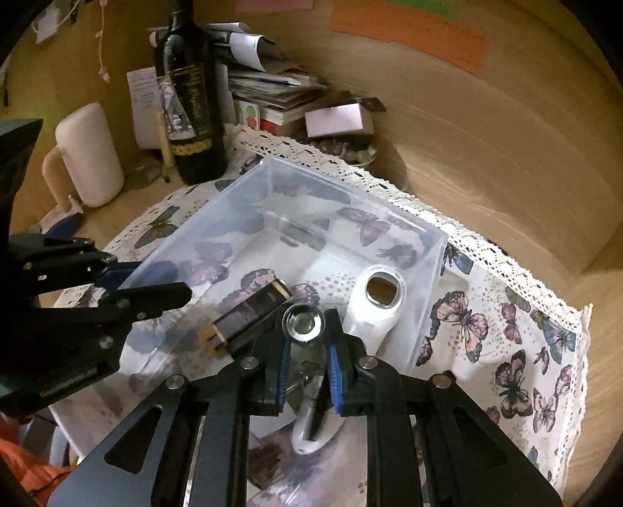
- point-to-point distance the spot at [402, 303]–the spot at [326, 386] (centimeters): 7.9
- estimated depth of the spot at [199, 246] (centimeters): 16.1
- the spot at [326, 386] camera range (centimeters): 13.8
